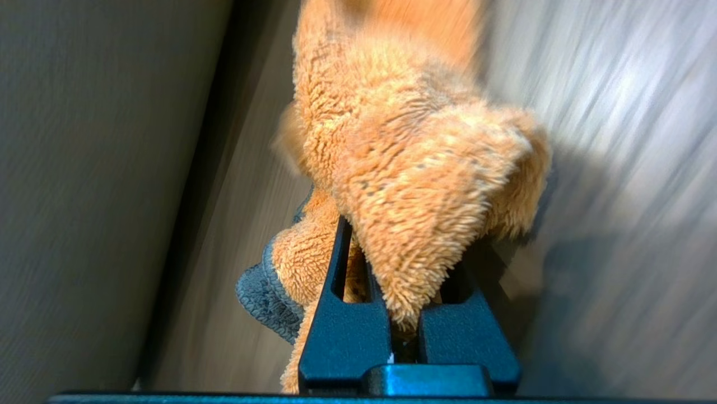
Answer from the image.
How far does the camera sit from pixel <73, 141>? 8.3 in
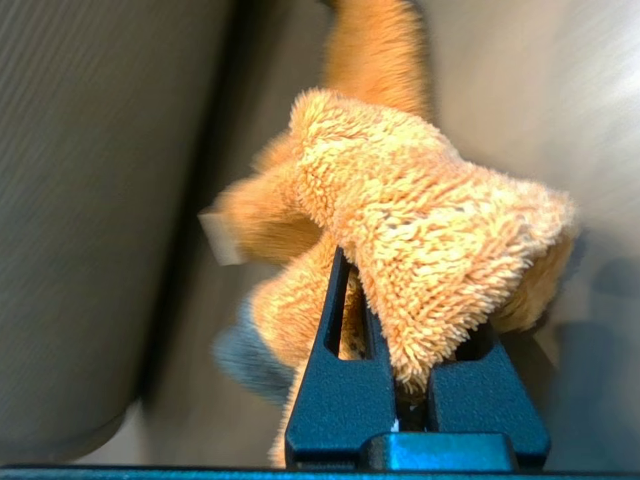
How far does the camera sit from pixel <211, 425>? 9.7 in
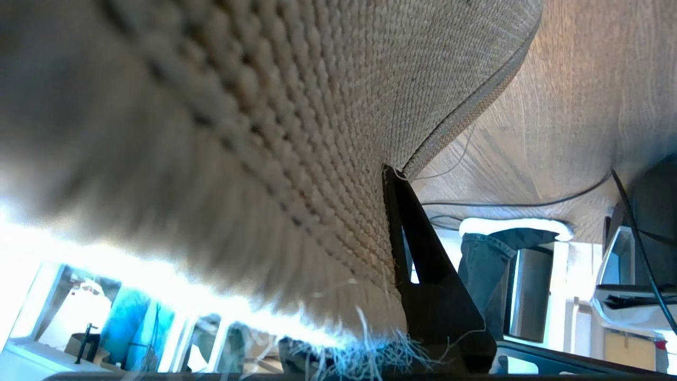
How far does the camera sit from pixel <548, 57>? 14.3 in
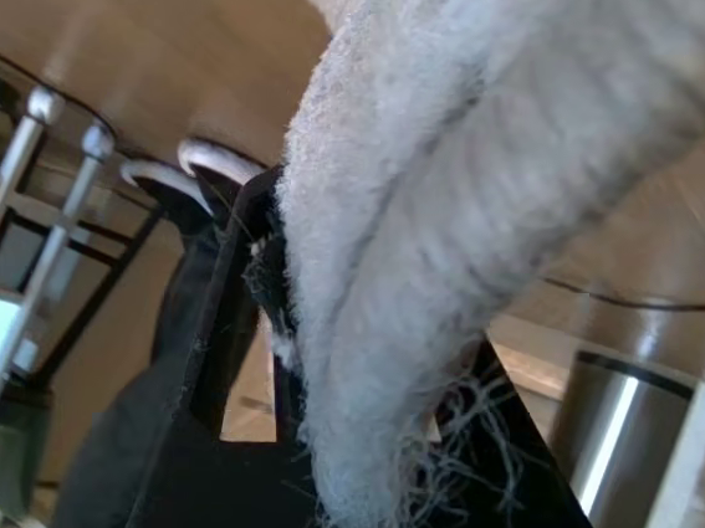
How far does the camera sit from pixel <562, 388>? 56.3 in
